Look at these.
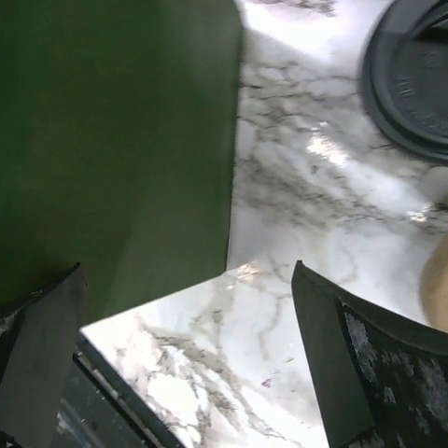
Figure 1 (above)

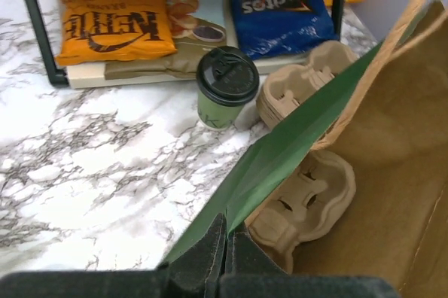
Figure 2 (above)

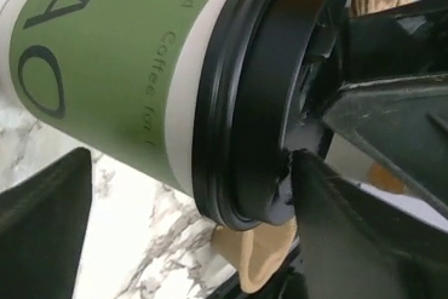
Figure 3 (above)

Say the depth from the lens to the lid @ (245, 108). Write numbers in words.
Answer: five inches
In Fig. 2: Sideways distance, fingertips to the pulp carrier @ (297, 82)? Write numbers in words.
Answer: four inches to the right
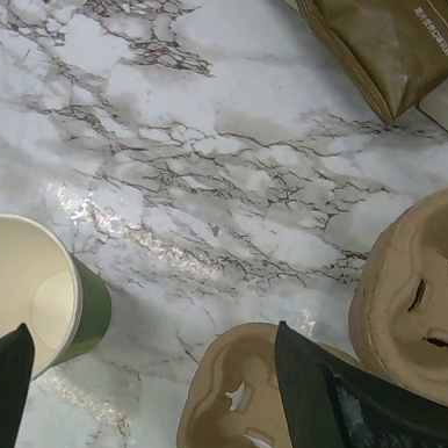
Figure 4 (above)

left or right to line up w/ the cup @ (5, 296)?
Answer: left
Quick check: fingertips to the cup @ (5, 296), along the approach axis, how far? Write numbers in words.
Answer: four inches
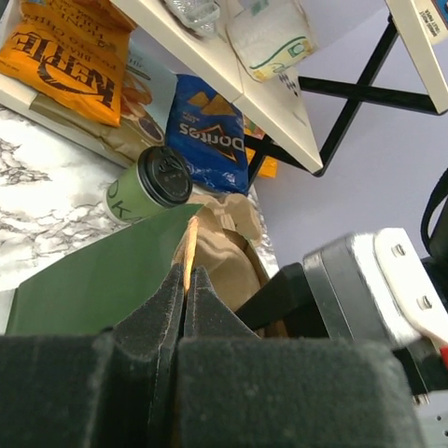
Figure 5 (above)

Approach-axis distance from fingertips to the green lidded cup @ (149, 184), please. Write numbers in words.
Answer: ten inches
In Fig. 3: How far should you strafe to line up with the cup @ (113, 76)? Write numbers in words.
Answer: one inch to the left
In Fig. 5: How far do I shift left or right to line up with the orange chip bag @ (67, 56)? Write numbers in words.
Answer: seven inches to the left
